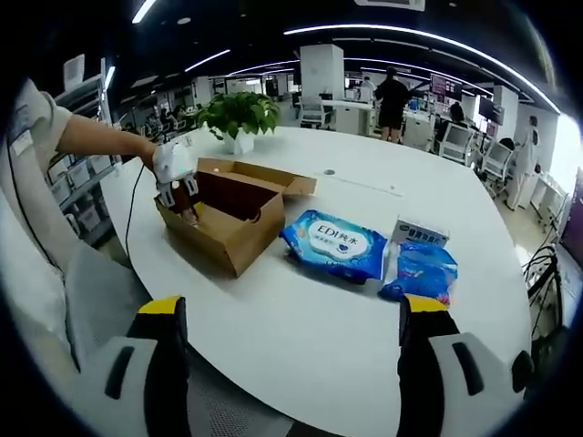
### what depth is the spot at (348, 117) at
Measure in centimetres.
Looks like 281.5 cm.

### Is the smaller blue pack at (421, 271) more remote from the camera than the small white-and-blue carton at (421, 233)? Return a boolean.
False

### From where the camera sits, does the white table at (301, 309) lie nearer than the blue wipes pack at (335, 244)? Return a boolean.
True

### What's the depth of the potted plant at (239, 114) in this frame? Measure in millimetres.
I'd say 686 mm.

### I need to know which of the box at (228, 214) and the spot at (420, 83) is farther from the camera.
Farther: the spot at (420, 83)

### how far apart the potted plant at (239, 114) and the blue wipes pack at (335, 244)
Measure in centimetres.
Best guess: 65.9 cm.

